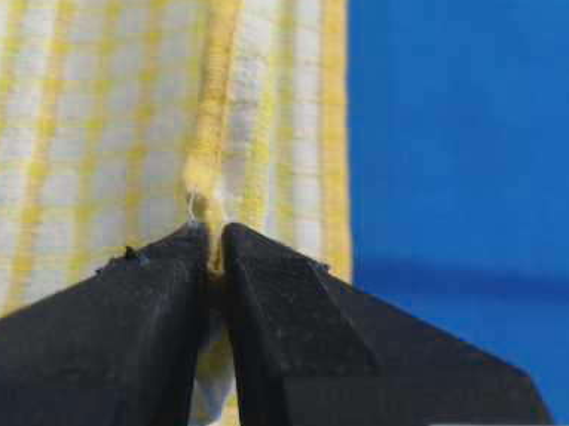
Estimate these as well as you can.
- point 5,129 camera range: 23.5 cm
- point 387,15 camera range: 28.8 cm
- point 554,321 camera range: 25.7 cm
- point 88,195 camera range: 23.2 cm
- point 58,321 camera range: 10.1 cm
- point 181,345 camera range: 12.9 cm
